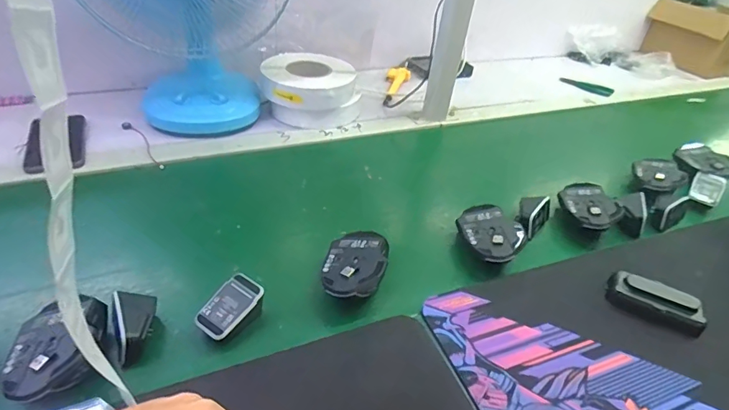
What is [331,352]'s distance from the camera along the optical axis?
0.47 metres

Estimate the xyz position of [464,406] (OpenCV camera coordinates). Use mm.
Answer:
(97, 196, 453)

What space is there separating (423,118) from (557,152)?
1.551 ft

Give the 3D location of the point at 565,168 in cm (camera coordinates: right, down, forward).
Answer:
(53.4, -9.8, 123.8)

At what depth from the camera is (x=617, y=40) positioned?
1.30 metres

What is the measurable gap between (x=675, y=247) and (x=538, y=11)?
2.651 feet

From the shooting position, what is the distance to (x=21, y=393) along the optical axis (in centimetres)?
40.1

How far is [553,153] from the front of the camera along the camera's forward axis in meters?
1.19

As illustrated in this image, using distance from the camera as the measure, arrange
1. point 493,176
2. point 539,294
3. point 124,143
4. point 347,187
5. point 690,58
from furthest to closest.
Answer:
point 690,58 > point 493,176 > point 347,187 > point 124,143 > point 539,294

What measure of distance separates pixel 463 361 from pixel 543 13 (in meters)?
1.06

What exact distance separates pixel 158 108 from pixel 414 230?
2.051 ft

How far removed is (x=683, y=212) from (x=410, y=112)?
488 mm

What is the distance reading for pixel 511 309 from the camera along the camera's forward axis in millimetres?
542

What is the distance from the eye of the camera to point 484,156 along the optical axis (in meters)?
1.10

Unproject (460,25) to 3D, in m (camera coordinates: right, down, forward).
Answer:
(0.166, -0.309, 0.805)

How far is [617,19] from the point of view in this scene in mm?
1310

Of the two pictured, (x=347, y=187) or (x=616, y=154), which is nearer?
(x=347, y=187)

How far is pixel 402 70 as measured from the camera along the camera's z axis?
104.9 centimetres

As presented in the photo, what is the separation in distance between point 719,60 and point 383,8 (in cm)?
94.2

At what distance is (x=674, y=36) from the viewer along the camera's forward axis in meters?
1.32

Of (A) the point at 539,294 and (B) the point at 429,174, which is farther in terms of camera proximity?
(B) the point at 429,174

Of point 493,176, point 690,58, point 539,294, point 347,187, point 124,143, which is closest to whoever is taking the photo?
point 539,294
